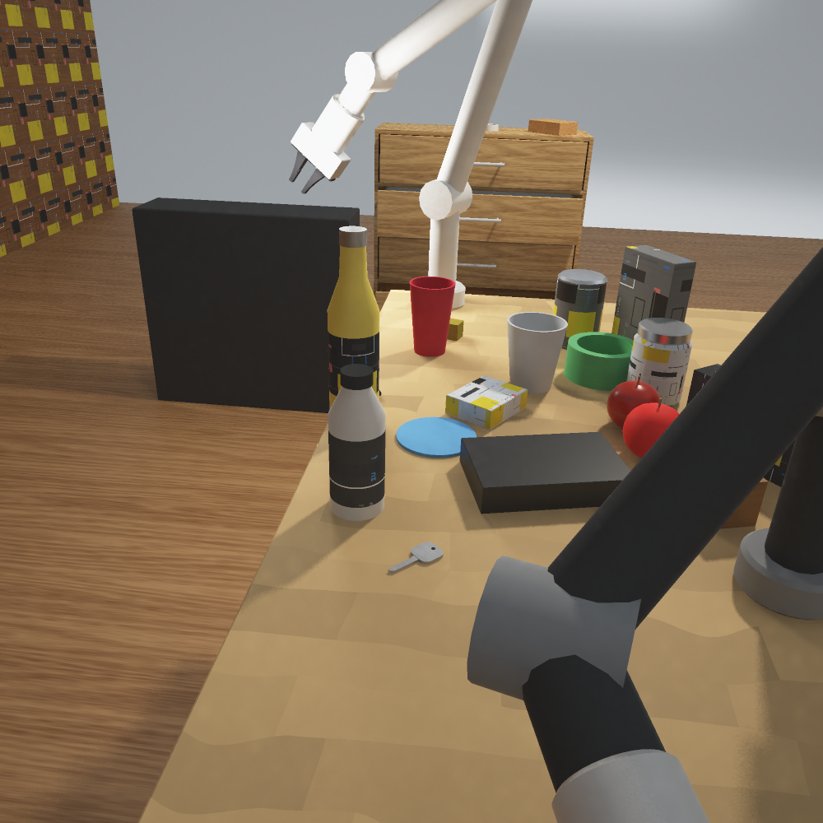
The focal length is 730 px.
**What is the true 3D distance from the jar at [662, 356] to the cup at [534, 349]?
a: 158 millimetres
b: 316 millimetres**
a: 158 millimetres

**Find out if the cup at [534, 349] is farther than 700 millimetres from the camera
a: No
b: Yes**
b: Yes

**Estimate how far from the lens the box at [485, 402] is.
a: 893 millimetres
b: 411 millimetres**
a: 893 millimetres

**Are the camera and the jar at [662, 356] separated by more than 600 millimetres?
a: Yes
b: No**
a: Yes

